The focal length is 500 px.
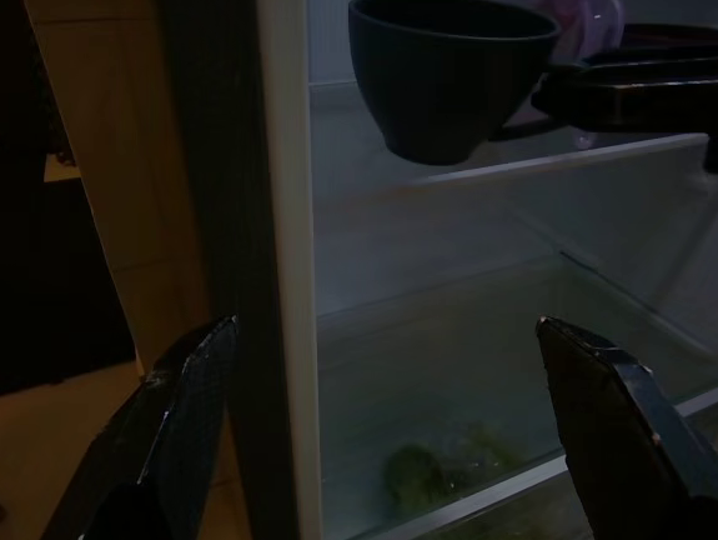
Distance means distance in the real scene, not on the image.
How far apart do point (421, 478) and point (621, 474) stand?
1.434 ft

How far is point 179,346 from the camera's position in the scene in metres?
0.089

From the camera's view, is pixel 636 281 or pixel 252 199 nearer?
pixel 252 199

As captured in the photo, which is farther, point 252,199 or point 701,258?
point 701,258

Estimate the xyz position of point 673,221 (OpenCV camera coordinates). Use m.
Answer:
(0.309, -0.047, 0.489)

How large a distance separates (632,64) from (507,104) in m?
0.050

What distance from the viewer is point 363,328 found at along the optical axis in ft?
1.880

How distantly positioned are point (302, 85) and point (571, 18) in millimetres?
249

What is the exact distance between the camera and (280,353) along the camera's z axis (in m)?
0.151

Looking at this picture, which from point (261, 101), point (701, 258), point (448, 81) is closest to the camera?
point (261, 101)

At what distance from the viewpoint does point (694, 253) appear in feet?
1.579

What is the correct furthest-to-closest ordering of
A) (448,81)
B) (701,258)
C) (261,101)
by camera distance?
(701,258)
(448,81)
(261,101)

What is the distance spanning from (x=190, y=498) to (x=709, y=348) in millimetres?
558

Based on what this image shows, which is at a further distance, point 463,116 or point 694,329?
point 694,329

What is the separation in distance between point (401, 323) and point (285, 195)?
0.473 meters

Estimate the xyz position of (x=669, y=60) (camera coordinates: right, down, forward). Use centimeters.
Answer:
(12.1, -8.2, 19.4)

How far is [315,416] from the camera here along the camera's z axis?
17.2 cm

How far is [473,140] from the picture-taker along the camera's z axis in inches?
9.68

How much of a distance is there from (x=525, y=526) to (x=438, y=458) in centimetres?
9.7

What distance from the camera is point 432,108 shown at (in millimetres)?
226

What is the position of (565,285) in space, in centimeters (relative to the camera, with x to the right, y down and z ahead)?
(25.2, 1.9, 60.9)

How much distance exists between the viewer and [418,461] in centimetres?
49.3

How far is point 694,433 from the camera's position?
0.072 metres
